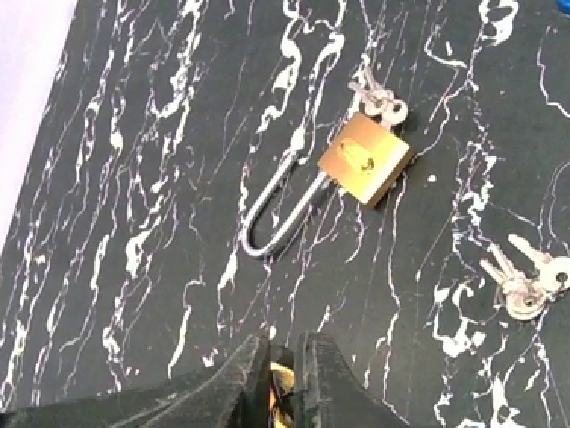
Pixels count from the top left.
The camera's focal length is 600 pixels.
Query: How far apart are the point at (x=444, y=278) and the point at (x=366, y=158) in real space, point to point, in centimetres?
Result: About 9.3 centimetres.
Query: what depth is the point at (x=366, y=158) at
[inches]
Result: About 14.9 inches.
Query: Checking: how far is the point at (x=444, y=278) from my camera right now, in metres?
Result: About 0.333 metres.
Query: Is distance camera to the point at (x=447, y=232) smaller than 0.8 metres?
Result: Yes.
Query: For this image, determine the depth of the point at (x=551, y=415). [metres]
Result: About 0.272 metres.
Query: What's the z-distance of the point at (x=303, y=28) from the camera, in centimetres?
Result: About 48.8 centimetres.
